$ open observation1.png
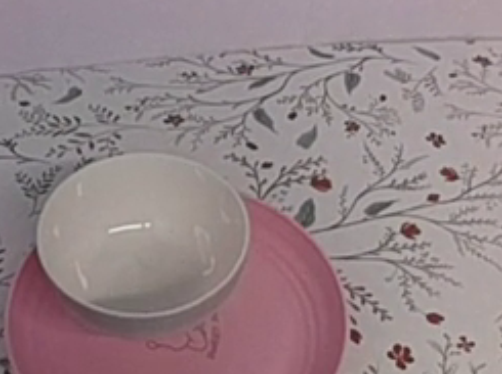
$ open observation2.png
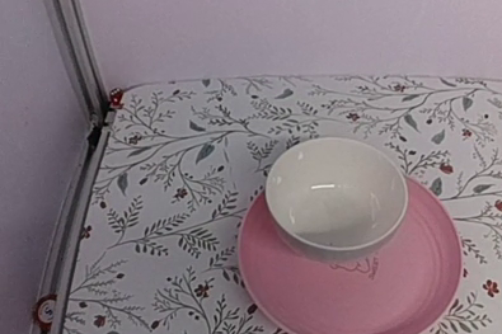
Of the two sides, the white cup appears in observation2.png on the right.
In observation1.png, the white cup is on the left.
